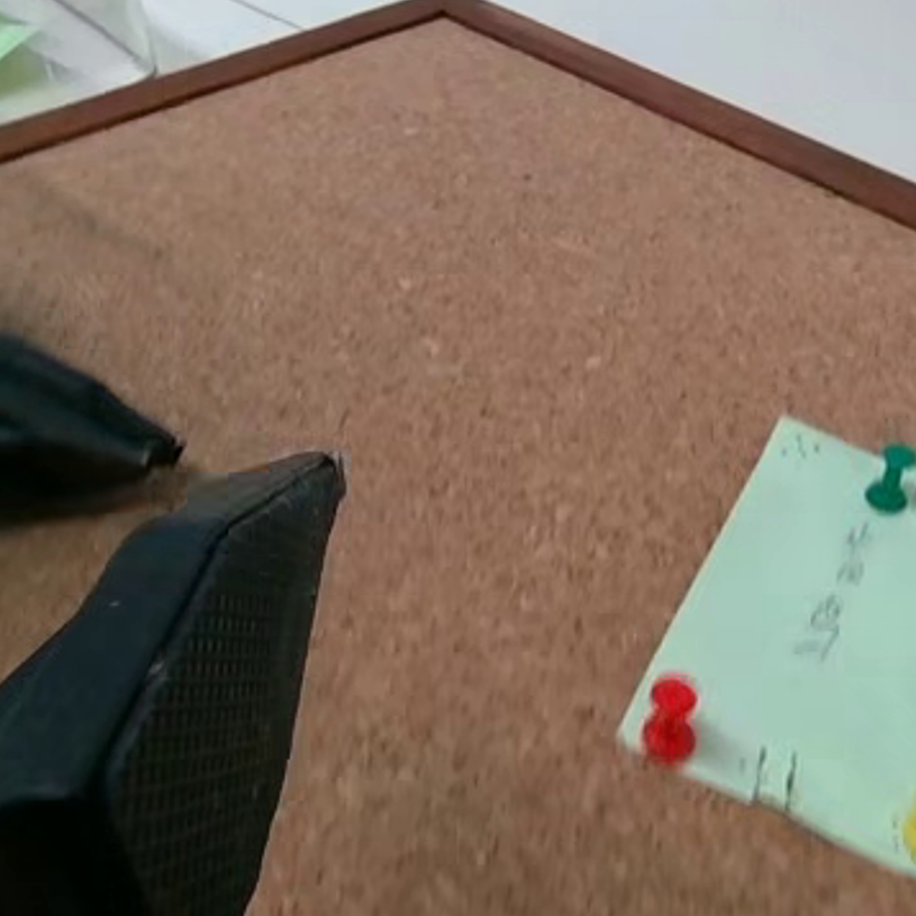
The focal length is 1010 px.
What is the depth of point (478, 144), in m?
0.295
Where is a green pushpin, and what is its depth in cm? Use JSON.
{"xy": [886, 493], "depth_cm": 18.6}
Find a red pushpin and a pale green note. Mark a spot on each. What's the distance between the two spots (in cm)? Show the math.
Red pushpin: pixel (668, 737), depth ≈ 14.9 cm
Pale green note: pixel (840, 632), depth ≈ 16.6 cm
Offset across the image ≈ 3.2 cm
Depth offset = 16.6 - 14.9 = 1.7 cm
Total distance = sqrt(offset across the image^2 + depth offset^2) = sqrt(3.2^2 + 1.7^2) = 3.6 cm
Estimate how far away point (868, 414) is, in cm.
20.7
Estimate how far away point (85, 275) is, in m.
0.243
